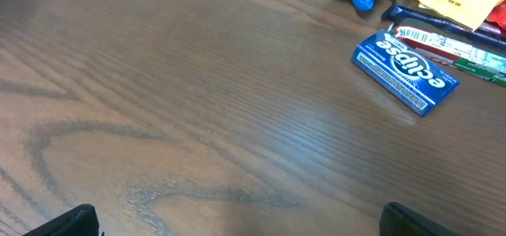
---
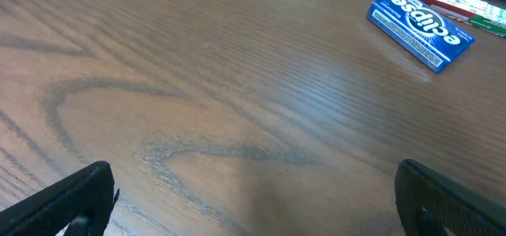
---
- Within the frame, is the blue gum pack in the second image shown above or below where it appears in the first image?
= above
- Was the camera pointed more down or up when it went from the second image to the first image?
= up
